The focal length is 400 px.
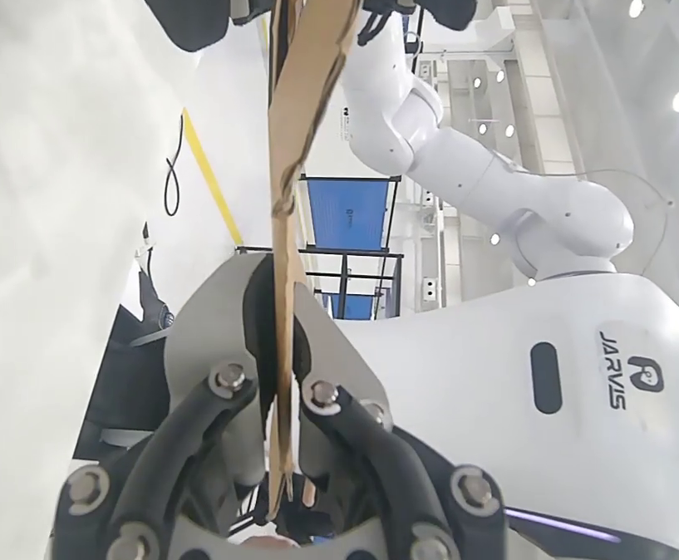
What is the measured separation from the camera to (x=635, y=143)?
4.39 meters

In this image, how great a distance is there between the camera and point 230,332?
0.10m

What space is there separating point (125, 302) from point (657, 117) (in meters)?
5.10

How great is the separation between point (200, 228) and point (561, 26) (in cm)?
550.5

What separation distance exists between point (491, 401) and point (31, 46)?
50.8 centimetres

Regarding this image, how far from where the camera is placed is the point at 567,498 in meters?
0.37

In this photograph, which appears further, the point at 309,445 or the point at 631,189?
the point at 631,189

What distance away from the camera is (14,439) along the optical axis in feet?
0.88

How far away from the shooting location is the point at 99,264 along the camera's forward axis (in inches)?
14.64

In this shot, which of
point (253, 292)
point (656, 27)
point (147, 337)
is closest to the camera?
point (253, 292)

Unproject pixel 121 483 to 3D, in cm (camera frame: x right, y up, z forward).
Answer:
(-4.0, -3.7, 6.6)

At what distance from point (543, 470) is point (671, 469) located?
0.10m

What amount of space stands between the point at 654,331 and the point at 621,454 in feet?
0.41

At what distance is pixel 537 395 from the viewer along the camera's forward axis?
1.306 feet

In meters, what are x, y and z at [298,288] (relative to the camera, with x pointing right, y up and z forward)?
(-0.013, -0.003, 0.123)

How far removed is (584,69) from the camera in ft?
16.14

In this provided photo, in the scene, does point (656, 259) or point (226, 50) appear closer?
point (226, 50)

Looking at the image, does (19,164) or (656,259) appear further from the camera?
(656,259)

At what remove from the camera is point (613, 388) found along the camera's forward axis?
36.9 centimetres

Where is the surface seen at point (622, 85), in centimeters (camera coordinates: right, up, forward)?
(300.8, 206.6, 450.8)

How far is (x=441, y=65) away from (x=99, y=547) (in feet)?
22.29

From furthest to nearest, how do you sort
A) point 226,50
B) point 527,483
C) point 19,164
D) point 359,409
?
1. point 226,50
2. point 527,483
3. point 19,164
4. point 359,409

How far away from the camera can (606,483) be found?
35.8cm
